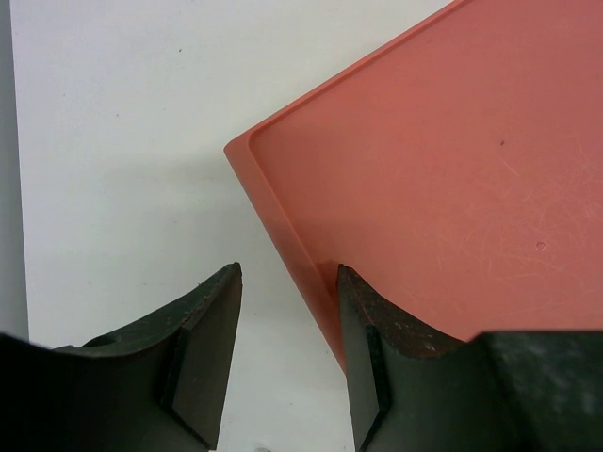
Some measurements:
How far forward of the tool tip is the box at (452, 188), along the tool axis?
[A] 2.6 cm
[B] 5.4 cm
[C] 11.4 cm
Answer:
A
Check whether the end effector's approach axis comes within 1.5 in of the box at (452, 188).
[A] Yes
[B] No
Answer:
B
